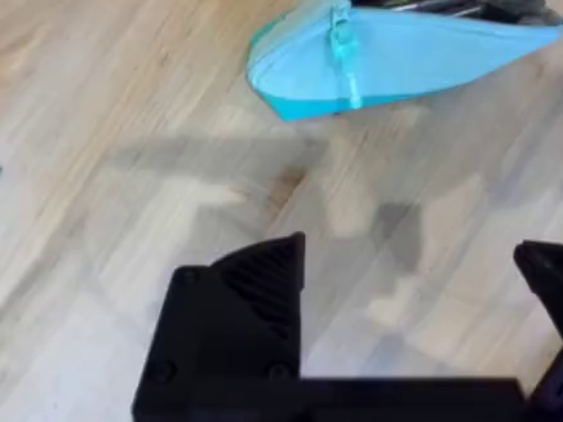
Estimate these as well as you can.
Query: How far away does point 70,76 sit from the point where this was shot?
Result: 37.6 cm
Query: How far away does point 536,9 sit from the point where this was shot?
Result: 36.1 cm
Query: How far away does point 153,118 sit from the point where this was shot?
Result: 38.2 cm
